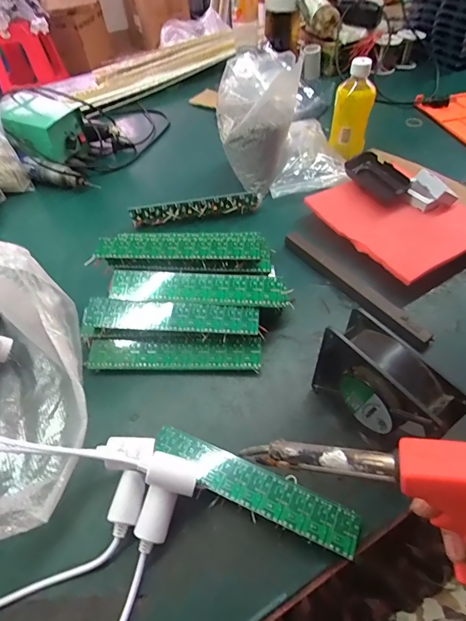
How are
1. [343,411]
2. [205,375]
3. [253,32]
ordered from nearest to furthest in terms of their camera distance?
[343,411], [205,375], [253,32]

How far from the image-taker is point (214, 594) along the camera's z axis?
0.318 metres

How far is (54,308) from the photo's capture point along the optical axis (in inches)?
14.29

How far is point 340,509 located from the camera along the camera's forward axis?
13.16 inches

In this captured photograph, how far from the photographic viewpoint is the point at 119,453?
339mm

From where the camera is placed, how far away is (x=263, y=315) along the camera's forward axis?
472 millimetres

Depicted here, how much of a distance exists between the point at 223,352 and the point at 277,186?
0.319m

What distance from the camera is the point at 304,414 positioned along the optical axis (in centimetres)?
40.5

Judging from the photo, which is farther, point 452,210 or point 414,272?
point 452,210

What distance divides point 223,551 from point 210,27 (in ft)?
4.366

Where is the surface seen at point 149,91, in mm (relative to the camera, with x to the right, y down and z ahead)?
(-198, -521, 893)

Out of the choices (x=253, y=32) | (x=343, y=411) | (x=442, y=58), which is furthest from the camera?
(x=253, y=32)

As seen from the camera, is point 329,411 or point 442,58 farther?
point 442,58

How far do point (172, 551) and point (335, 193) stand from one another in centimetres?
50.9

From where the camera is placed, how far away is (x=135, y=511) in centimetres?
33.2

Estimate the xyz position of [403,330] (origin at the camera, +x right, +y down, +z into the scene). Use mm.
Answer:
(200, 23, 439)

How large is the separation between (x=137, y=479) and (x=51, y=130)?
24.29 inches

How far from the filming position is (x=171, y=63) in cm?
96.3

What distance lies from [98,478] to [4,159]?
22.90 inches

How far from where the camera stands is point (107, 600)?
313 millimetres

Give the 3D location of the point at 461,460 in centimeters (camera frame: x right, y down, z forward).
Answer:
(12.7, 8.3, 20.8)

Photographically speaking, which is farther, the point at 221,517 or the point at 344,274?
the point at 344,274

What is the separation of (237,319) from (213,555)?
0.232 metres
